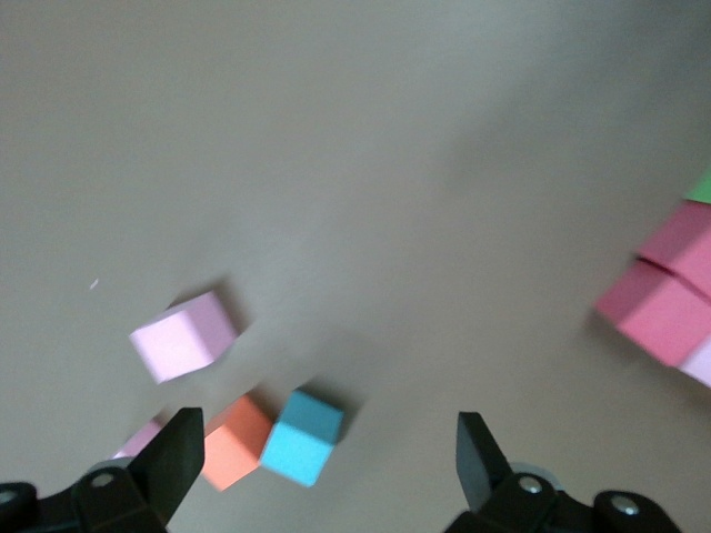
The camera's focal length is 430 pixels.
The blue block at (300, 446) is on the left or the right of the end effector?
left
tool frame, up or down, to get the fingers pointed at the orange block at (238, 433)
down
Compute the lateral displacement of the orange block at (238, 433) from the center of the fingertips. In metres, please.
left by 0.122 metres
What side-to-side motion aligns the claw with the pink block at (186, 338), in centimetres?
left by 15.8 centimetres
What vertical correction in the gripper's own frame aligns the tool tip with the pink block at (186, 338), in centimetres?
down by 2.5 centimetres
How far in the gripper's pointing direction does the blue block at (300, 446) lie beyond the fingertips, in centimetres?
around 25.8 centimetres
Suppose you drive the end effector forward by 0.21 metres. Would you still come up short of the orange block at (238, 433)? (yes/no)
yes
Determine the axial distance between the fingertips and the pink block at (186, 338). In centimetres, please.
around 25.1 centimetres
